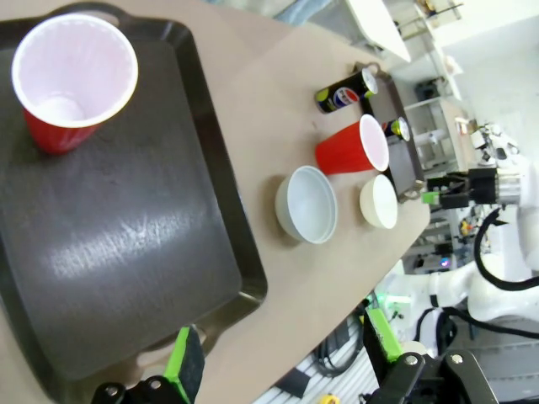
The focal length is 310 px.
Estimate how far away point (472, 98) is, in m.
2.858
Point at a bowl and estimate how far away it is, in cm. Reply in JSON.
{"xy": [306, 201], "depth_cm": 47.3}
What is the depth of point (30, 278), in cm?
21.5
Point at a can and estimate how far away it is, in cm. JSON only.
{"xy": [360, 86], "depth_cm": 50.7}
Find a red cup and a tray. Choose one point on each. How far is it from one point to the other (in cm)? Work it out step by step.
Red cup: pixel (358, 147), depth ≈ 44.9 cm
Tray: pixel (128, 243), depth ≈ 29.6 cm
Difference across the image ≈ 31.5 cm
Depth difference = 44.9 - 29.6 = 15.3 cm
Distance = √(difference across the image² + depth difference²) = √(31.5² + 15.3²) = 35.0 cm
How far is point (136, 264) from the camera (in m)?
0.299
